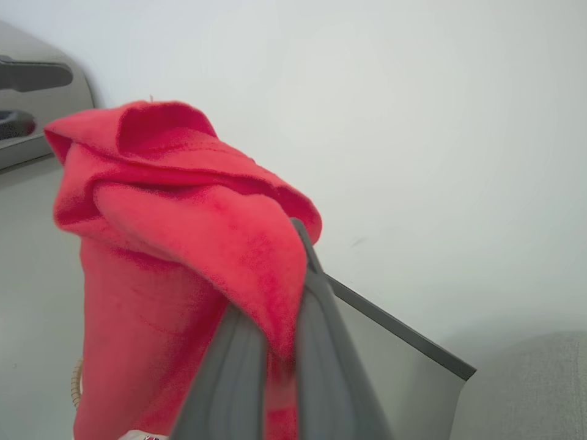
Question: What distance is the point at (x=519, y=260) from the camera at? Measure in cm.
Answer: ~46.2 centimetres

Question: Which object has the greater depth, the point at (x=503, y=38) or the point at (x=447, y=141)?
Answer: The point at (x=447, y=141)

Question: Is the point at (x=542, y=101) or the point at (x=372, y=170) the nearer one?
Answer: The point at (x=542, y=101)

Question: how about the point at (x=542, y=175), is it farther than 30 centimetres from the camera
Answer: Yep

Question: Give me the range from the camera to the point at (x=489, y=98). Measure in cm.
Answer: ~38.7 centimetres

